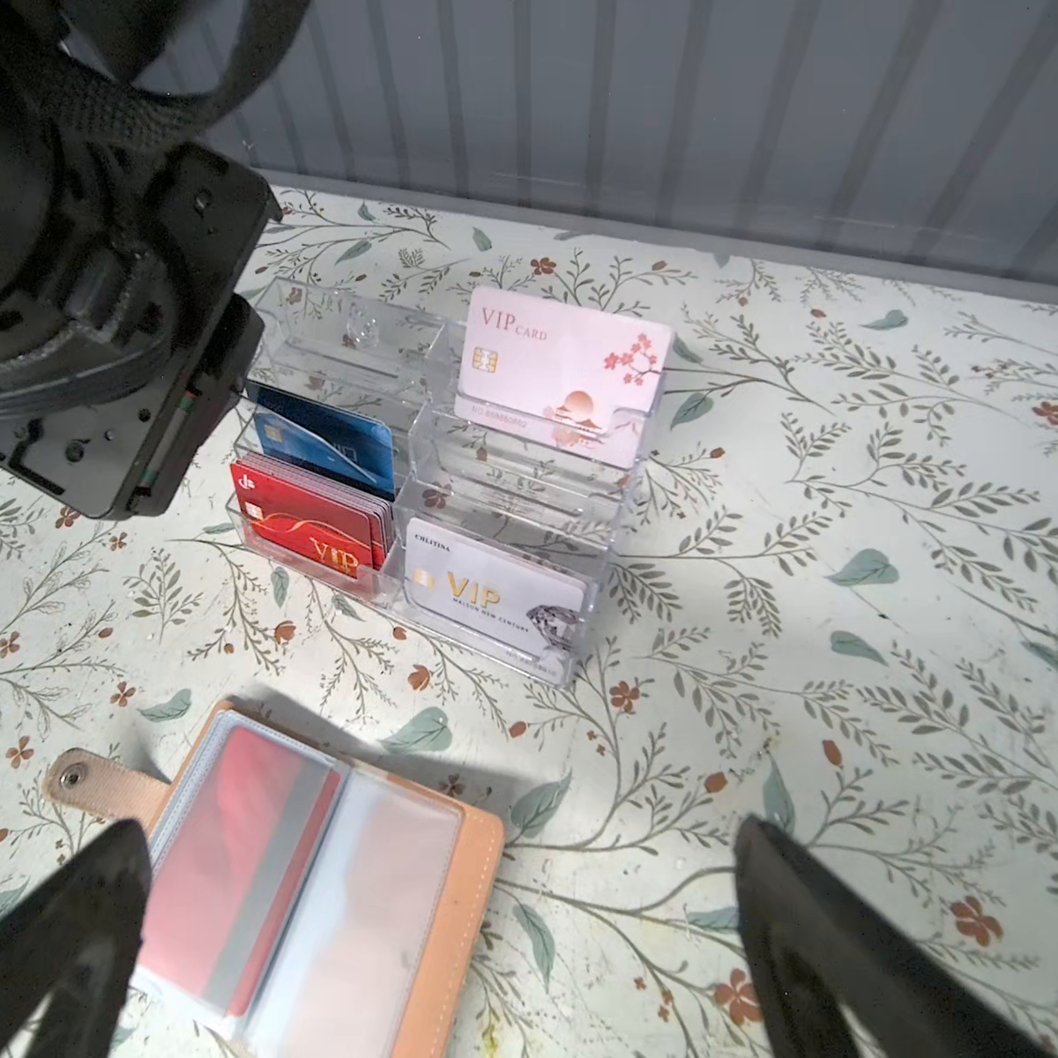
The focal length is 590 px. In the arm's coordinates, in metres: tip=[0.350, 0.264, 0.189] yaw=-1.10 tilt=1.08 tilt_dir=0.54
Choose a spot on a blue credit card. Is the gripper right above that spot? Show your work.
Blue credit card: pixel (325, 438)
Spot straight below the gripper: (496, 915)
Gap right in the image ≈ -0.071 m
Gap up in the image ≈ 0.190 m
Image right, in the arm's axes = (cos(yaw), sin(yaw)) = (cos(-1.10), sin(-1.10)) = (0.454, -0.891)
Image up, in the arm's axes = (-sin(yaw), cos(yaw)) = (0.891, 0.454)
Move = gap right · image right + gap up · image up = -0.071 · (0.454, -0.891) + 0.190 · (0.891, 0.454) = (0.137, 0.150) m
Goal = tip + move = (0.350, 0.264) + (0.137, 0.150) = (0.487, 0.414) m
Distance to move = √(0.137² + 0.150²) = 0.203 m
Lined up (within 0.02 m)? 0.203 ≥ 0.02, so no
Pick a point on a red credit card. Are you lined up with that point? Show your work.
Red credit card: pixel (295, 512)
Spot straight below the gripper: (496, 915)
Gap right in the image ≈ -0.090 m
Gap up in the image ≈ 0.163 m
Image right, in the arm's axes = (cos(yaw), sin(yaw)) = (cos(-1.10), sin(-1.10)) = (0.454, -0.891)
Image up, in the arm's axes = (-sin(yaw), cos(yaw)) = (0.891, 0.454)
Move = gap right · image right + gap up · image up = -0.090 · (0.454, -0.891) + 0.163 · (0.891, 0.454) = (0.104, 0.154) m
Goal = tip + move = (0.350, 0.264) + (0.104, 0.154) = (0.454, 0.418) m
Distance to move = √(0.104² + 0.154²) = 0.186 m
Lined up (within 0.02 m)? 0.186 ≥ 0.02, so no
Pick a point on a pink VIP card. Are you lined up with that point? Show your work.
Pink VIP card: pixel (560, 361)
Spot straight below the gripper: (496, 915)
Gap right in the image ≈ 0.045 m
Gap up in the image ≈ 0.185 m
Image right, in the arm's axes = (cos(yaw), sin(yaw)) = (cos(-1.10), sin(-1.10)) = (0.454, -0.891)
Image up, in the arm's axes = (-sin(yaw), cos(yaw)) = (0.891, 0.454)
Move = gap right · image right + gap up · image up = 0.045 · (0.454, -0.891) + 0.185 · (0.891, 0.454) = (0.185, 0.044) m
Goal = tip + move = (0.350, 0.264) + (0.185, 0.044) = (0.535, 0.308) m
Distance to move = √(0.185² + 0.044²) = 0.190 m
Lined up (within 0.02 m)? 0.190 ≥ 0.02, so no
